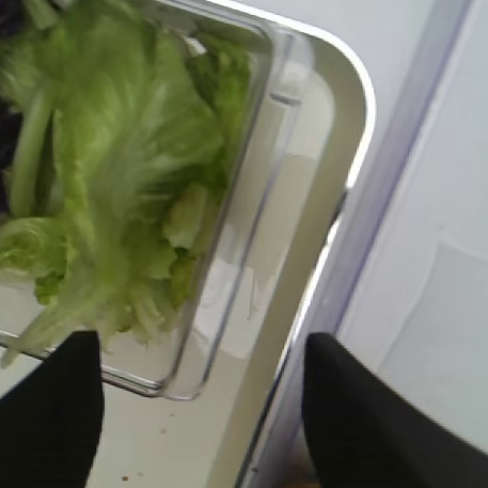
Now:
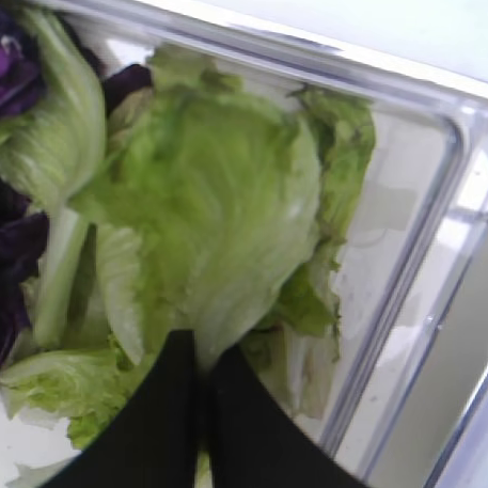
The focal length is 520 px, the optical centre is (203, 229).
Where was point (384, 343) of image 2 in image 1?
[272, 229]
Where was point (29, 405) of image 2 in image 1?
[6, 264]
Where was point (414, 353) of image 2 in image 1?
[292, 236]
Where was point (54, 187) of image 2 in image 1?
[27, 93]
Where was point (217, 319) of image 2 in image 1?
[130, 164]
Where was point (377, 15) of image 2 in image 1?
out of view
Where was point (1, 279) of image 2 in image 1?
out of view
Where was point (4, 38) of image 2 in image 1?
out of view
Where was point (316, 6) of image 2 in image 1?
out of view
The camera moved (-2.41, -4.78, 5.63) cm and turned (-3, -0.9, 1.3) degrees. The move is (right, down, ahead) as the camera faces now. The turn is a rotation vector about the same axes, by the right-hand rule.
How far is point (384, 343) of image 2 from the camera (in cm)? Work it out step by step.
Same point in image 1: (272, 229)
Lens distortion: small
Without the rotation = (272, 229) rotated by (3, 0.9, -1.3) degrees = (280, 200)
Disparity in y = 200 − 343 = -143 px
Pixels from centre = 200 − 229 = -29 px
Depth = (focal length × move down − pixels from centre × move ahead) ÷ disparity = (520 × (-4.78) − (-29) × 5.63) ÷ (-143) = (-2485.6 − (-163.27)) ÷ (-143) = -2322.33 ÷ (-143) = 16.2 cm
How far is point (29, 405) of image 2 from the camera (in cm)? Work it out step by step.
Same point in image 1: (6, 264)
Lens distortion: small
Without the rotation = (6, 264) rotated by (3, 0.9, -1.3) degrees = (16, 241)
Disparity in y = 241 − 405 = -164 px
Pixels from centre = 241 − 229 = 12 px
Depth = (focal length × move down − pixels from centre × move ahead) ÷ disparity = (520 × (-4.78) − 12 × 5.63) ÷ (-164) = (-2485.6 − 67.56) ÷ (-164) = -2553.16 ÷ (-164) = 15.6 cm
